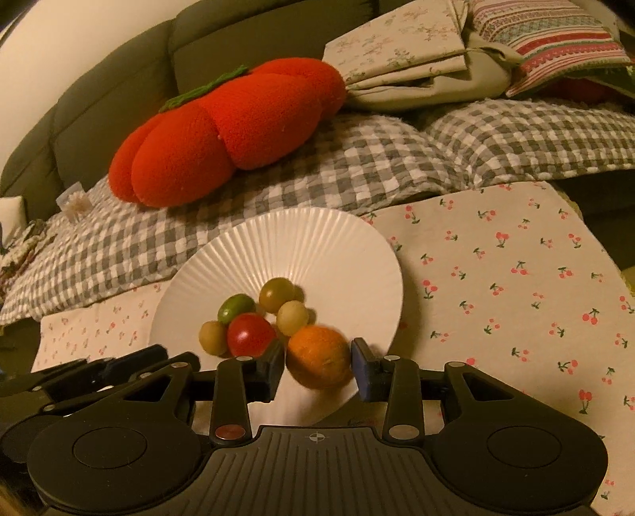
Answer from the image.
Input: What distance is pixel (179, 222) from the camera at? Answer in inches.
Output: 13.0 in
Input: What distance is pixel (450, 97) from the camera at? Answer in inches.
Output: 13.7 in
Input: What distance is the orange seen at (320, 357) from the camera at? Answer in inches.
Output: 4.9 in
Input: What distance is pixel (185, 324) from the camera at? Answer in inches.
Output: 9.5 in
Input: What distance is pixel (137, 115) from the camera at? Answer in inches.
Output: 25.6 in
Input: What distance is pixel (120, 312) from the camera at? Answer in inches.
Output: 13.0 in
